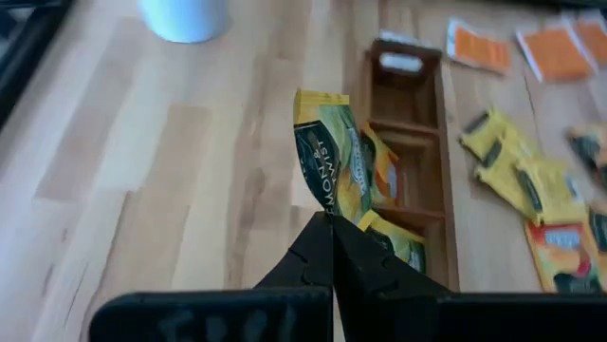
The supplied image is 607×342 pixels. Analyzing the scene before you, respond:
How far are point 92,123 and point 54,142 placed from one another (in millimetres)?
36

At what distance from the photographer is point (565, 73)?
1.252 ft

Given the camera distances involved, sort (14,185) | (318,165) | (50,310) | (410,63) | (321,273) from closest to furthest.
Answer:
(321,273) → (318,165) → (50,310) → (14,185) → (410,63)

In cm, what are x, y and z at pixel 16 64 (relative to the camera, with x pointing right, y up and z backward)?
(-28.8, 10.9, -30.3)

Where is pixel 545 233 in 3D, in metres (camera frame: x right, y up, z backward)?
(0.227, -0.056, -0.288)

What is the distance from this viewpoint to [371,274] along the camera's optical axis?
0.218 feet

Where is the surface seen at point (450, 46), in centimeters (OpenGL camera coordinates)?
(18.3, 16.1, -38.4)

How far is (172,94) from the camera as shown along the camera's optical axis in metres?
0.32

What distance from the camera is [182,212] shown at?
27.0 cm

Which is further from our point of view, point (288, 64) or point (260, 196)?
point (288, 64)

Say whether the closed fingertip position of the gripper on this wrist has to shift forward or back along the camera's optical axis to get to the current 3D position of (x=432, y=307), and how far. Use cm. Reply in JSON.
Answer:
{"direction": "back", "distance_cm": 6.9}

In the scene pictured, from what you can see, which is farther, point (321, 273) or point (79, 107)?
point (79, 107)

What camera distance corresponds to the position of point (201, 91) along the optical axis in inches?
12.80

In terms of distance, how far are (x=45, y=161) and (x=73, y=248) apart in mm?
91

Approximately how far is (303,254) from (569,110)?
439 mm

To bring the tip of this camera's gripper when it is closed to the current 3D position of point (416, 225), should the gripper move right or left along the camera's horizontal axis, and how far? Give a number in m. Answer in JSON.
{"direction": "right", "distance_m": 0.080}

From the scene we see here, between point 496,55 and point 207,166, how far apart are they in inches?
14.88

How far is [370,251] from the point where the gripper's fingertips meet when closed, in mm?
33

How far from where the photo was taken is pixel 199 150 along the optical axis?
0.973ft

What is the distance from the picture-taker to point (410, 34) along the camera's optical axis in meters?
0.39

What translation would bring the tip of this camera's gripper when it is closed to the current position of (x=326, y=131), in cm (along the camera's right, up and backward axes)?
(-0.2, 3.6, -1.1)

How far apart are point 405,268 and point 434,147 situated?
0.785 feet

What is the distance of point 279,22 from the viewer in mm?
379

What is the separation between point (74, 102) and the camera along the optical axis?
12.02 inches

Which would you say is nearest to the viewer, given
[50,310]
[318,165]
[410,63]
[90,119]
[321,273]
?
[321,273]

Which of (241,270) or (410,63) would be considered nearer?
(241,270)

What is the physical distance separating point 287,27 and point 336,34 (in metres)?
0.06
